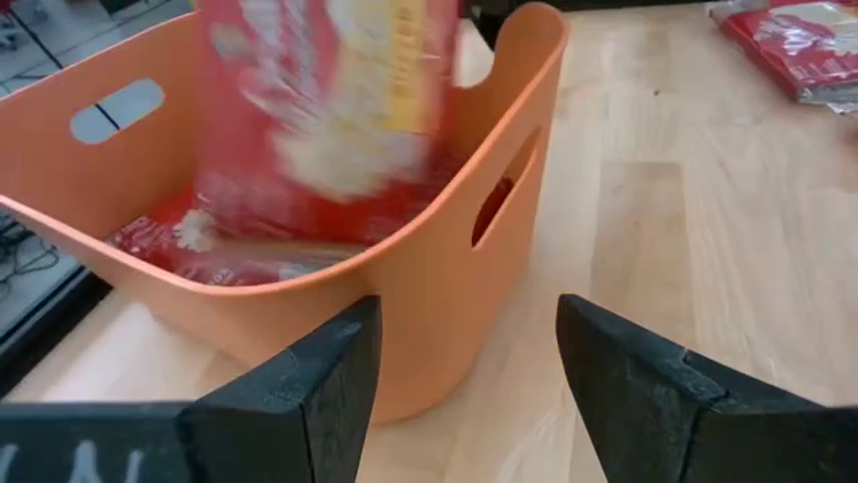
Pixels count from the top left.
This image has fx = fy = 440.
[request] Which side would I find the popcorn bag seen at column 329, row 114 on relative to my fingers, left or right?
[reply] left
[request] vertical distance from gripper axis to the popcorn bag seen at column 329, row 114 (tool frame), in cm?
[reply] up by 4.4
